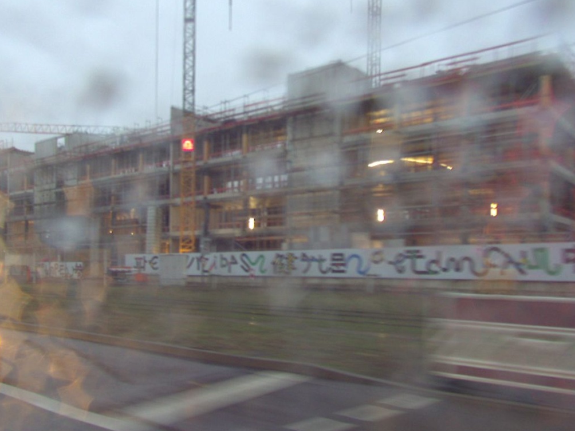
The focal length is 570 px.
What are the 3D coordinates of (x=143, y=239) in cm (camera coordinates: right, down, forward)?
(-1723, 276, 6673)

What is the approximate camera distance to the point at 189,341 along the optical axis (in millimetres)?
9240

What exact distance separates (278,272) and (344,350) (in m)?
37.8

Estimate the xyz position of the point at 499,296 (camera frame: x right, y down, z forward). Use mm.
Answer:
(2229, 848, 6429)

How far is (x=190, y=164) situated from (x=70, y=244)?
26724 mm

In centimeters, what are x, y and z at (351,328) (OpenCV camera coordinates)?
(135, 238, 1249)

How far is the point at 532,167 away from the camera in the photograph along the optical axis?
43.3m

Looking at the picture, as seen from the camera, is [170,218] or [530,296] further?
[170,218]

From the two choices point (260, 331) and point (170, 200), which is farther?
point (170, 200)

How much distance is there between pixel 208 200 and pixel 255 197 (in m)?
7.99

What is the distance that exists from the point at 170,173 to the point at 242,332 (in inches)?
2200

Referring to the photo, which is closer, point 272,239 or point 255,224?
point 272,239

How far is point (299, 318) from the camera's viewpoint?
15.7 metres

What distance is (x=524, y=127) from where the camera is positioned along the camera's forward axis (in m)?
46.2

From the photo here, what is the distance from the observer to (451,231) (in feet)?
145

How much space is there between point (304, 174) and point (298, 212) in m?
3.46

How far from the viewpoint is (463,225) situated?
150 ft

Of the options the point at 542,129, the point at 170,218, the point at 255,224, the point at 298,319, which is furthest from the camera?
the point at 170,218

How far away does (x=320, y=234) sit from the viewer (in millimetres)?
44730

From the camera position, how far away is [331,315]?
1711 centimetres

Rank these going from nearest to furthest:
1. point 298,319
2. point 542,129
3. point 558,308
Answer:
point 558,308 < point 298,319 < point 542,129

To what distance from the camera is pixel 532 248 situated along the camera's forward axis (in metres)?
33.6

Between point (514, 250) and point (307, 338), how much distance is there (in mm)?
27114
